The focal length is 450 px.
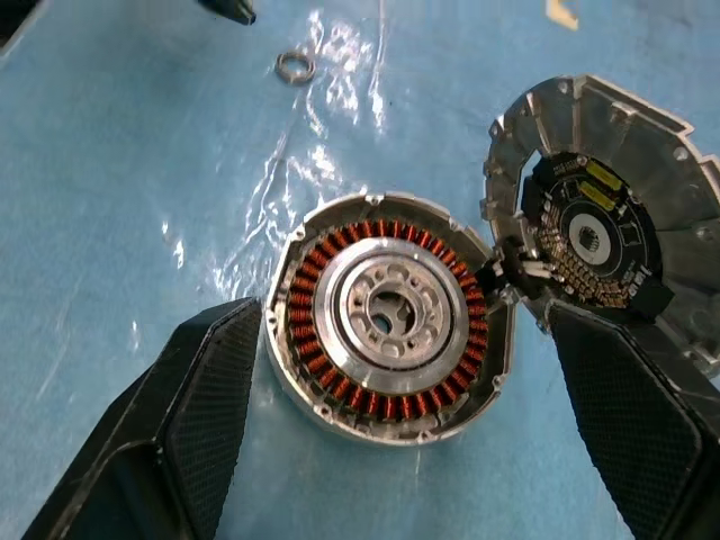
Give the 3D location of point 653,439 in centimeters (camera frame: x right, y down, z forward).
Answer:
(4.5, 2.5, 6.7)

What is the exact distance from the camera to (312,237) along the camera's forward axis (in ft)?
0.558

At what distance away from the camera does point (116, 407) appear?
6.3cm

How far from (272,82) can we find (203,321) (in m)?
0.181

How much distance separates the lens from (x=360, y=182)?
0.218 meters

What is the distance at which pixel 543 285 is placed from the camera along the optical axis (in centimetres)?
15.6

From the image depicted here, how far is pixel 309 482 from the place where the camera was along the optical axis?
0.538ft

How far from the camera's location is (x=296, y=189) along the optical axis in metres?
0.208

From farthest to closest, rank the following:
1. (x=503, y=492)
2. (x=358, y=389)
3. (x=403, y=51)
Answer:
1. (x=403, y=51)
2. (x=503, y=492)
3. (x=358, y=389)

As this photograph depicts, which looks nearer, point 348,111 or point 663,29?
point 348,111

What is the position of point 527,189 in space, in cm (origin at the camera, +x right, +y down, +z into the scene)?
(5.7, -2.9, 14.9)

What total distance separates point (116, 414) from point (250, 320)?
1.51 inches

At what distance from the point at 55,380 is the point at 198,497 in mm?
123

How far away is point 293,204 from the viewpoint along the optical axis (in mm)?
205

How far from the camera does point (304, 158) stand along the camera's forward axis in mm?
216

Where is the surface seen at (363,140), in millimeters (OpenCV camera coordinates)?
(4, -69, 229)

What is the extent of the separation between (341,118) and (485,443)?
169mm

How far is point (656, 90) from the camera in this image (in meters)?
0.303

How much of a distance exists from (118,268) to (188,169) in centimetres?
5.4

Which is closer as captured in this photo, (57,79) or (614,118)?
(614,118)

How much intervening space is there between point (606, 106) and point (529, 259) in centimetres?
6.4

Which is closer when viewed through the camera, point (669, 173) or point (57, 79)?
point (669, 173)

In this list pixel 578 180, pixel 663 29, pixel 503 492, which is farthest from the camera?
pixel 663 29
